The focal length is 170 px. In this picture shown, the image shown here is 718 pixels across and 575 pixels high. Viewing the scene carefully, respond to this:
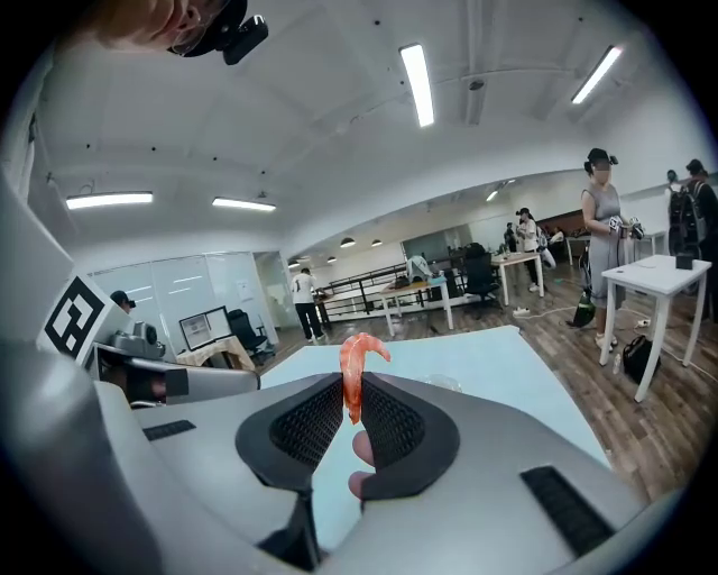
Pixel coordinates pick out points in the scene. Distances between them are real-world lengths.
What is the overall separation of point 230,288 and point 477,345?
3660mm

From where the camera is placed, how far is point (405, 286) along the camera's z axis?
227.5cm

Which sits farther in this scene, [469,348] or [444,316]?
[444,316]

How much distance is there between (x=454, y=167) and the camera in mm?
2325

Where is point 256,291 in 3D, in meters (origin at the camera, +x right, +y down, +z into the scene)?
(-2.138, 0.070, 3.273)

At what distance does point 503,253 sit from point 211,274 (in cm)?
499.9

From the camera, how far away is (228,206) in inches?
110.58

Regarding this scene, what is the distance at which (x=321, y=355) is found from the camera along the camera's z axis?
867 mm

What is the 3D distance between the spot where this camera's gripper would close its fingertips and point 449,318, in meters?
2.305

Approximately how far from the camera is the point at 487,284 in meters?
2.131

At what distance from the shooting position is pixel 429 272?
2217 mm

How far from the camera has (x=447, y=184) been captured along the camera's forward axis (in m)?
2.447

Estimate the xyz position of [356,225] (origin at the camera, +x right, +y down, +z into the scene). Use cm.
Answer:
(-3.1, -123.4, 321.1)

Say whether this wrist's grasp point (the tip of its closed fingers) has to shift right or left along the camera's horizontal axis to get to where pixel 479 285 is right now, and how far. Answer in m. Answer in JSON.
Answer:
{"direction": "right", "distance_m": 1.821}

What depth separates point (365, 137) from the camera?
8.089ft

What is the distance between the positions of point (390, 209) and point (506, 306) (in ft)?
8.203

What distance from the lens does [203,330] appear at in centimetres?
183.4

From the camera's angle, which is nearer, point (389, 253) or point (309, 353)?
point (309, 353)

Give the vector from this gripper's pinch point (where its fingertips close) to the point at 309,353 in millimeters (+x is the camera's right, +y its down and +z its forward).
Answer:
(-278, 328, 831)

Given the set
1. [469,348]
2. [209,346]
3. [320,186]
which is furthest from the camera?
[320,186]

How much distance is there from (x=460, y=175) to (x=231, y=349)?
4.425m

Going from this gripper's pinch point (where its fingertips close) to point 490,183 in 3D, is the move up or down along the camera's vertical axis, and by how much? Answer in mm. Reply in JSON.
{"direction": "up", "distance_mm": 1829}

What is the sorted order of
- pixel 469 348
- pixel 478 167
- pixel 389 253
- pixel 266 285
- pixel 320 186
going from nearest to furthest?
pixel 469 348 → pixel 478 167 → pixel 320 186 → pixel 266 285 → pixel 389 253

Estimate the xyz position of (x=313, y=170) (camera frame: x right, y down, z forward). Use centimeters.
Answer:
(-88.9, -237.5, 296.2)

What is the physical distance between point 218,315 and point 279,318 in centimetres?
237.9

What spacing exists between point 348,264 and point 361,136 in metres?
3.919

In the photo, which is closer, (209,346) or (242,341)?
(209,346)
